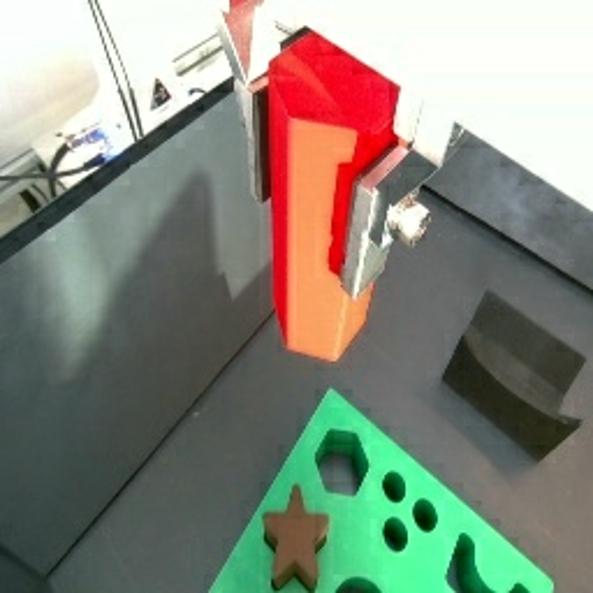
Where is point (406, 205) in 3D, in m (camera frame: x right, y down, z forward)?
(0.036, -0.022, 0.112)

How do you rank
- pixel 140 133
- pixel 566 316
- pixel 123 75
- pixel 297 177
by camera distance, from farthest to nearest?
pixel 123 75, pixel 140 133, pixel 566 316, pixel 297 177

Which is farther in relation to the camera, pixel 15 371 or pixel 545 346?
pixel 545 346

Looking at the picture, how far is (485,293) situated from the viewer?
0.467 meters

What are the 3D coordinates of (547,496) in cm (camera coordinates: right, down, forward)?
(27.4, 15.7, 38.1)

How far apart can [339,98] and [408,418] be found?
0.366m

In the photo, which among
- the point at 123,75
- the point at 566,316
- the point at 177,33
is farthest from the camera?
the point at 177,33

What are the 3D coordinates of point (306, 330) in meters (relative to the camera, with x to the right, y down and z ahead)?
(0.008, 0.010, 0.164)

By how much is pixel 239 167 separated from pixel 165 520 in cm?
32.1

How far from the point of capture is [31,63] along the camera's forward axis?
2.441 feet

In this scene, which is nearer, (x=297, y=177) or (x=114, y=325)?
(x=297, y=177)

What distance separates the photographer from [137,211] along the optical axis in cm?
40.1

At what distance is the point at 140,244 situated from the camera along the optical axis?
0.402m

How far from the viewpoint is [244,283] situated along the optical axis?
1.546ft

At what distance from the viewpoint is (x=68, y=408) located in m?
0.366

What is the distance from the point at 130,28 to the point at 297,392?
76.8cm

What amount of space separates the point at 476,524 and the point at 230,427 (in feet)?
0.860

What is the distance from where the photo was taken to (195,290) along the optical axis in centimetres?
43.7

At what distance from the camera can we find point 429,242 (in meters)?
0.557

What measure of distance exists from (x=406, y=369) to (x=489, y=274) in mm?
184

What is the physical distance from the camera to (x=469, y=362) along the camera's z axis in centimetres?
40.1

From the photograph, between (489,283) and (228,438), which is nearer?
(228,438)

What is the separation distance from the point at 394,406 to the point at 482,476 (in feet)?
0.348
